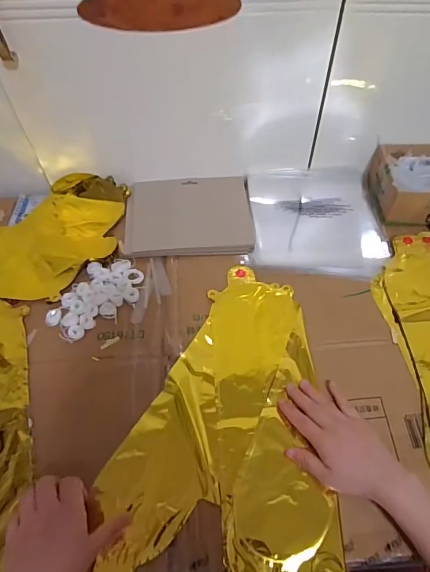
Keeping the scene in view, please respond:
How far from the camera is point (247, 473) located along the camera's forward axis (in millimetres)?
445

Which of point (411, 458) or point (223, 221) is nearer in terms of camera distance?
point (411, 458)

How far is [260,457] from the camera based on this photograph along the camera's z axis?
45.4cm

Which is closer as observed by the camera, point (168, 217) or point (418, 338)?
point (418, 338)

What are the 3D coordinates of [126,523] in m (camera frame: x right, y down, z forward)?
(-0.095, 0.257, 0.421)

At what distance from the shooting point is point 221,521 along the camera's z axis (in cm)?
41.9

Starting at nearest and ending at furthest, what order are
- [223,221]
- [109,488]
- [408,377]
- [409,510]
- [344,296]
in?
[409,510]
[109,488]
[408,377]
[344,296]
[223,221]

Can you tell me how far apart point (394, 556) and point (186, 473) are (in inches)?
9.43

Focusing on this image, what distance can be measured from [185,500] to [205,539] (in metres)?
0.045

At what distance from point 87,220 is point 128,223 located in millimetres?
70

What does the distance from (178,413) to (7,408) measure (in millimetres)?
208

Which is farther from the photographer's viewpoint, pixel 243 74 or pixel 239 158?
pixel 239 158

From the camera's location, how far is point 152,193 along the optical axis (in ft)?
2.299

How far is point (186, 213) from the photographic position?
26.52 inches

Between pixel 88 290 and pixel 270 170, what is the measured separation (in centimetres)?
38.9

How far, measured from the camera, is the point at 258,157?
0.710 metres

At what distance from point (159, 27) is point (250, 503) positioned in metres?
0.596

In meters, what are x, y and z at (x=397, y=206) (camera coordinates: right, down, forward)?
(0.296, -0.129, 0.630)

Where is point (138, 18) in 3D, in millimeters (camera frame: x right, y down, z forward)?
(-96, -337, 518)

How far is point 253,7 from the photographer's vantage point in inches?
21.61

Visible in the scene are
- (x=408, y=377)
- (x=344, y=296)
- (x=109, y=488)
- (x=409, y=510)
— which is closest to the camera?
(x=409, y=510)

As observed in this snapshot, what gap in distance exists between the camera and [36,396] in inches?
19.57

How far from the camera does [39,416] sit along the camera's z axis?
0.485 meters
